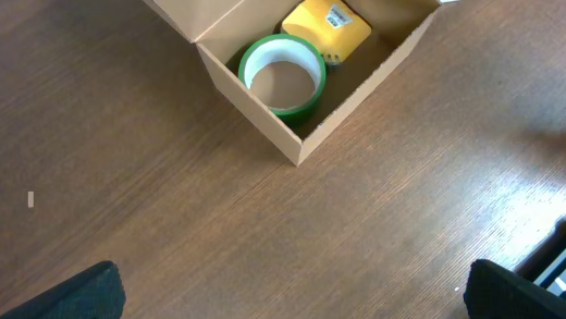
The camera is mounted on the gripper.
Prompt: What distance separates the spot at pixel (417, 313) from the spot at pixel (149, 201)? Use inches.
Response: 12.1

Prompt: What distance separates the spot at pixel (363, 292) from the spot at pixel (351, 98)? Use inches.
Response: 7.9

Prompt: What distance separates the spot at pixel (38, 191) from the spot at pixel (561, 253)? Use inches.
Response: 22.2

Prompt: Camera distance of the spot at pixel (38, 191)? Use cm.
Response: 39.3

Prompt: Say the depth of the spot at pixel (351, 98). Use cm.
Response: 31.7

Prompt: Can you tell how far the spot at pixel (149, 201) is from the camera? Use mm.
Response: 389

